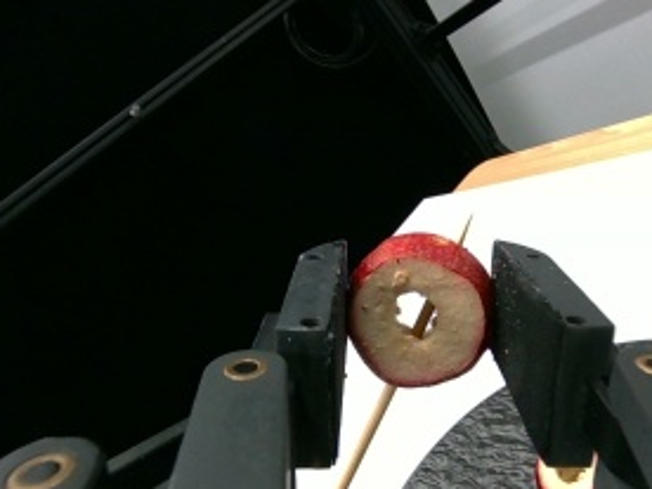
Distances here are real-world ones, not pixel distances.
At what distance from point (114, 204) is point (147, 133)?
0.597 ft

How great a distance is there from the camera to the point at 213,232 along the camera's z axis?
4.340 ft

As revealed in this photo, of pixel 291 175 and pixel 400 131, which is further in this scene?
pixel 400 131

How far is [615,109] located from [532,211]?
1309mm

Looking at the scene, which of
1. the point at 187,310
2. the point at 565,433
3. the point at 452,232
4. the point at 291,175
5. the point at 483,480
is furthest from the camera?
the point at 291,175

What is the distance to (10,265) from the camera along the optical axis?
1.118m

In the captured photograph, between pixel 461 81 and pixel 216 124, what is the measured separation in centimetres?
76.0

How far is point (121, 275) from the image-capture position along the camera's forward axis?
1.222m

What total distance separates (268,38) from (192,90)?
262 mm

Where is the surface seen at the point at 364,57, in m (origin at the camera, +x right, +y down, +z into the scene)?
(0.119, -0.549, 1.512)

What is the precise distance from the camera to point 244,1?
1363 mm

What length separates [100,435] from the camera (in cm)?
119.7

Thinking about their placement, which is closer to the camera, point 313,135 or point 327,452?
point 327,452

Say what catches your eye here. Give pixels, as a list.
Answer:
- ring (419, 310)

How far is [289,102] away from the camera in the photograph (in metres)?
1.420

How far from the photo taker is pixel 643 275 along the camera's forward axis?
0.272 meters

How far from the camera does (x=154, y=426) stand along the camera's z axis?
125.0 cm

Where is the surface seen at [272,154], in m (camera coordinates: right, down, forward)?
(-0.137, -0.240, 1.398)
